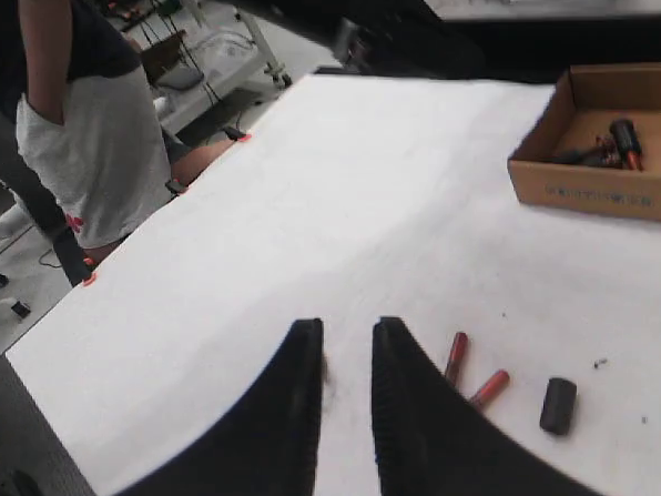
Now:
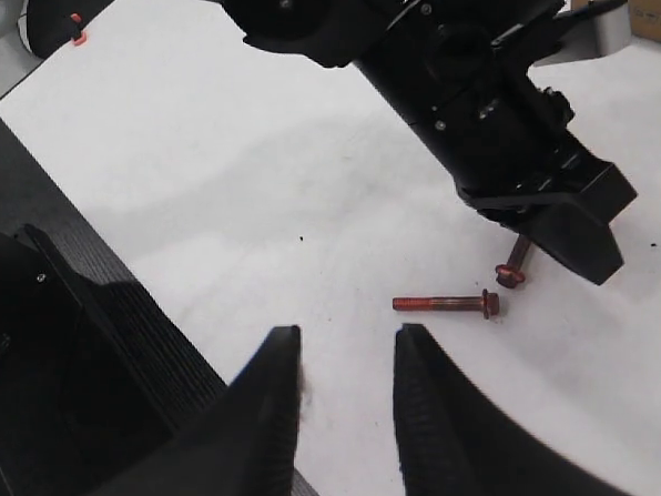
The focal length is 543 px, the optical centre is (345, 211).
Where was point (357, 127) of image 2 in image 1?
[333, 325]
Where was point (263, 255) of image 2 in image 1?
hidden
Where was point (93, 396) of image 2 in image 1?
out of view
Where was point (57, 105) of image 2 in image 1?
[61, 344]
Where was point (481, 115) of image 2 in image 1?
moved
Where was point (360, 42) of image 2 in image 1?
moved
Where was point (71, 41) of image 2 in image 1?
[82, 282]
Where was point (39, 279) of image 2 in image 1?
out of view
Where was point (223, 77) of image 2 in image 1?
[211, 295]
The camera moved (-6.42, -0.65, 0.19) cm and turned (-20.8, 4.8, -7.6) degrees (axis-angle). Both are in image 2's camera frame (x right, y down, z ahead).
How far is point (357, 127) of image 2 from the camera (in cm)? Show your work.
Match in image 1: (333, 325)
Lens distortion: small
Corrected for the turn = (333, 325) rotated by (20.8, -4.8, 7.6) degrees = (285, 120)
Parallax in x = 285 - 357 = -72 px
Pixels from centre = 285 - 345 = -60 px
Depth = (focal length · move right - pixels from centre · move ahead) / parallax = (543 · (-6.42) - (-60) · 0.19) / (-72) = (-3486.06 - (-11.4)) / (-72) = -3474.66 / (-72) = 48.3 cm
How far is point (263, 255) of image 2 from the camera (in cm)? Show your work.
Match in image 1: hidden, so can't triangulate
Estimated depth ≈ 44.6 cm
